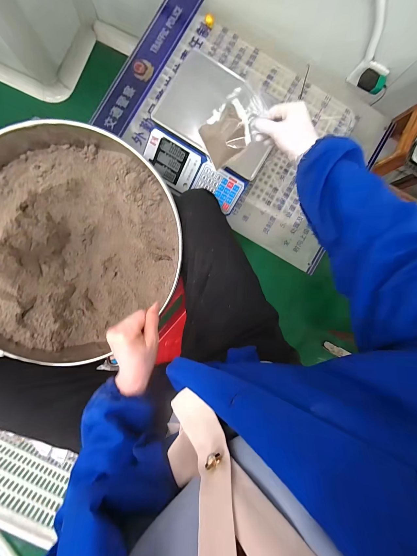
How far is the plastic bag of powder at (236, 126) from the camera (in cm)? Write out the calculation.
Edges: (204, 146), (265, 103)
Actual size ≈ 15.4 cm
Apparent size = sqrt((265 - 204)^2 + (146 - 103)^2) = 75 px
Focal length ≈ 240 px
Distance = focal length * actual size / apparent size = 240 * 15.4 / 75 = 49.3 cm
